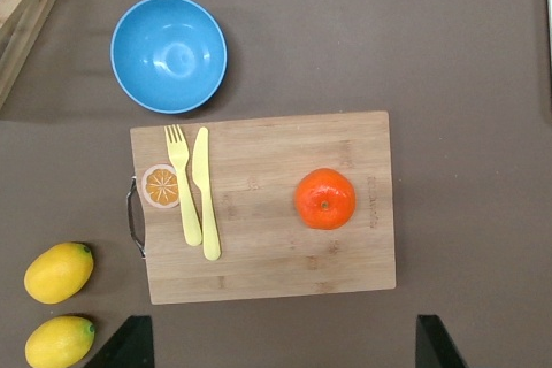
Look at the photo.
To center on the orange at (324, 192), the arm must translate right.
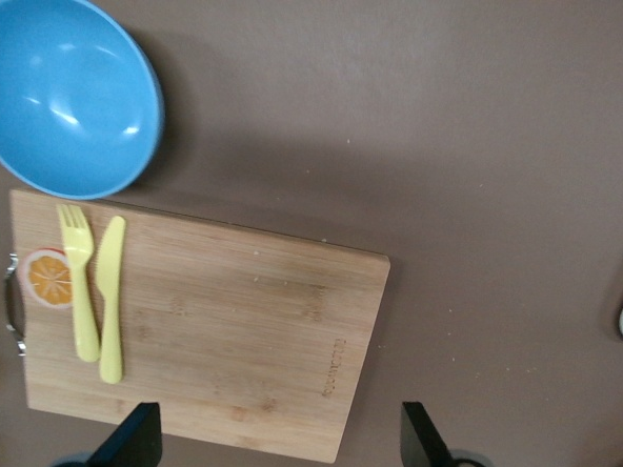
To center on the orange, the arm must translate left.
